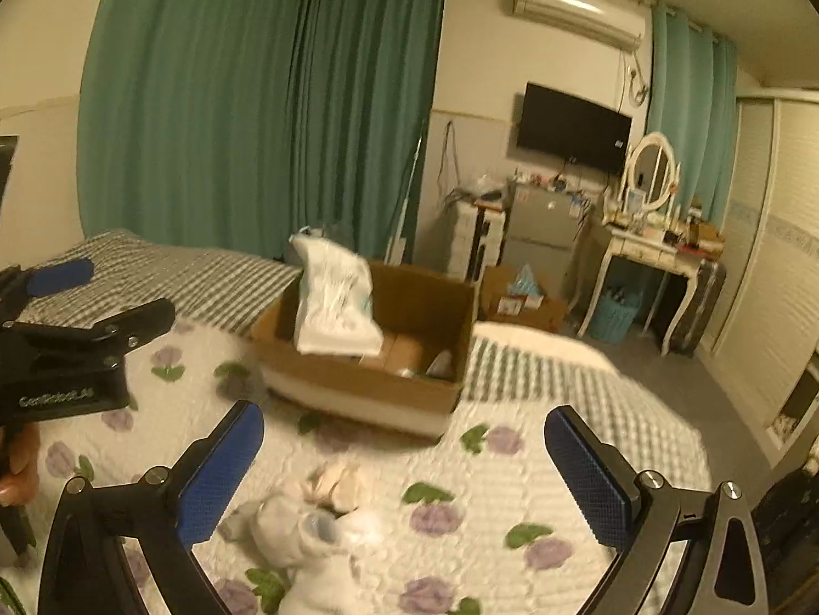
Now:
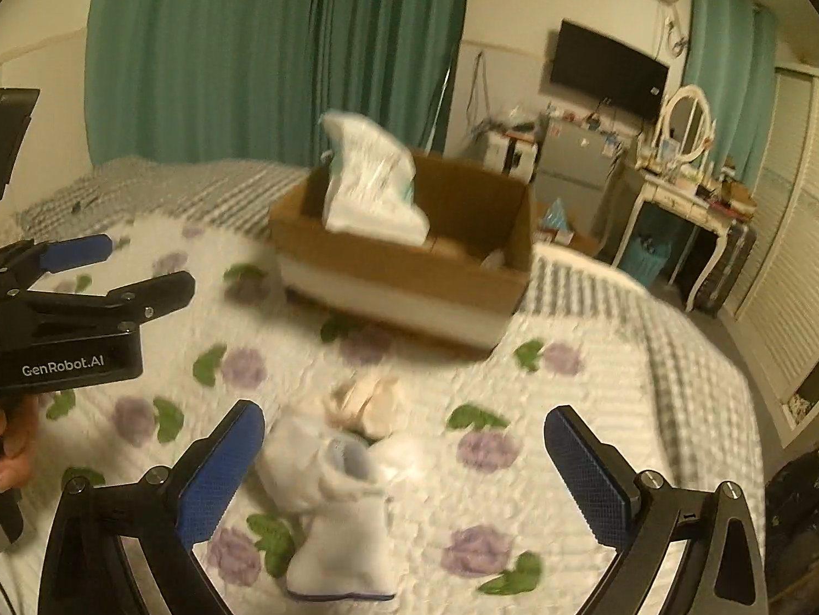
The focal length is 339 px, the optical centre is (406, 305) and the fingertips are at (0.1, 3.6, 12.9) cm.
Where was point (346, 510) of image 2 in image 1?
[321, 564]
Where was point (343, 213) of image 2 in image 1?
[310, 338]
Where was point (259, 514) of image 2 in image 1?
[255, 568]
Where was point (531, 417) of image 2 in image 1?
[473, 491]
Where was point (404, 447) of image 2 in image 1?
[366, 518]
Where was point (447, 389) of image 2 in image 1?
[402, 471]
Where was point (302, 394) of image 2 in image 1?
[285, 478]
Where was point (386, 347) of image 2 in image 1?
[352, 437]
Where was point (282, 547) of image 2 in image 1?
[274, 592]
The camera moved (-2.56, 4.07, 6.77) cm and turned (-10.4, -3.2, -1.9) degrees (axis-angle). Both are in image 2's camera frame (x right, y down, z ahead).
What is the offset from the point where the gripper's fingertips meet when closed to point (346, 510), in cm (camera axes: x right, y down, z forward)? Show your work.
Same point in image 1: (321, 564)
Lens distortion: too large to triangulate
Estimated depth: about 15.9 cm
Right of the camera: about -3.3 cm
Down from the camera: about 11.2 cm
From the fingertips = (right, down, depth) - fingertips = (-3.3, 11.2, 15.9) - (0.1, 3.6, 12.9) = (-3.4, 7.6, 3.0) cm
Between the fingers? no
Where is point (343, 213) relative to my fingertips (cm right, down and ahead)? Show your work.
Same point in image 1: (310, 338)
Lens distortion: too large to triangulate
Estimated depth: about 25.3 cm
Right of the camera: about -4.9 cm
Down from the camera: about -7.2 cm
From the fingertips = (right, down, depth) - fingertips = (-4.9, -7.2, 25.3) - (0.1, 3.6, 12.9) = (-5.0, -10.8, 12.4) cm
Between the fingers? no
